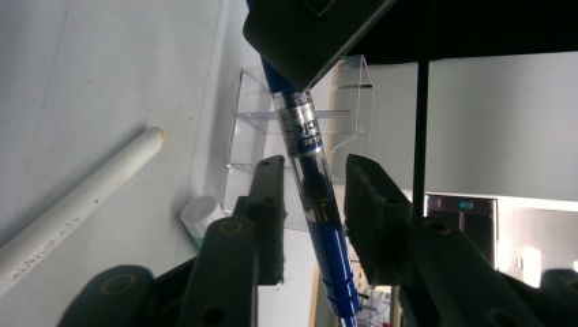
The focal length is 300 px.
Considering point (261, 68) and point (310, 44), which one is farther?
point (261, 68)

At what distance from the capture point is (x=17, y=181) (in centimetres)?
11.3

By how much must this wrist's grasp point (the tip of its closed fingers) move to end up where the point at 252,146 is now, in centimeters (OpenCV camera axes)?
(-4.1, -2.4, 16.0)

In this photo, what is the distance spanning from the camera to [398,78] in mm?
1535

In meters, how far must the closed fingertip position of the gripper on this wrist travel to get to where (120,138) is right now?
0.11

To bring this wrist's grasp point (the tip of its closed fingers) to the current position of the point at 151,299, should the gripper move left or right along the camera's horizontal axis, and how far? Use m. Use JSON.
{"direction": "left", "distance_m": 0.036}

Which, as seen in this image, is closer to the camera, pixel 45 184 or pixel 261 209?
pixel 261 209

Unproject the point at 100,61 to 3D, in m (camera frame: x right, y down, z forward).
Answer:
(-0.090, -0.049, 0.141)

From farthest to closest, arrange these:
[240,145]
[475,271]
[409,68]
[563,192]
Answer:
[409,68] > [563,192] > [240,145] > [475,271]

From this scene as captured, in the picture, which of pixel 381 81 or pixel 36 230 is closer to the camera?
pixel 36 230

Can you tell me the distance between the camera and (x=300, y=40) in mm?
74

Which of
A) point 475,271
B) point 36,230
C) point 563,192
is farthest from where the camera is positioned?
point 563,192

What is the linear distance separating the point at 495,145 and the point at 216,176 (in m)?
1.31

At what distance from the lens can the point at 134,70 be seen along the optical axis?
0.16 m

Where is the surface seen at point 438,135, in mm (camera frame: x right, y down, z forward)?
(633, -120, 1240)

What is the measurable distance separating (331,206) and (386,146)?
1580 millimetres

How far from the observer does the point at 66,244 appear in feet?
0.43

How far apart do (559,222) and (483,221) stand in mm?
479

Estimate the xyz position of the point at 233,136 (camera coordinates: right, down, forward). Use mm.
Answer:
(-44, -22, 244)

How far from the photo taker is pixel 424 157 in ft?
4.18

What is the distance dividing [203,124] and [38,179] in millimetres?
105

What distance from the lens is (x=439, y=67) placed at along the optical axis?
1232 millimetres

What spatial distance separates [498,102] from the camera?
116.2 cm

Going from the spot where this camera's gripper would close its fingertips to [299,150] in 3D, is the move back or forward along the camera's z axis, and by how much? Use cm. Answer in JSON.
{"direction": "back", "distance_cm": 3.0}

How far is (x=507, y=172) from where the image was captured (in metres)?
1.19

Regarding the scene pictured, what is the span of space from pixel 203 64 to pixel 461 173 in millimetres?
1306

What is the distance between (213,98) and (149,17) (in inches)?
2.67
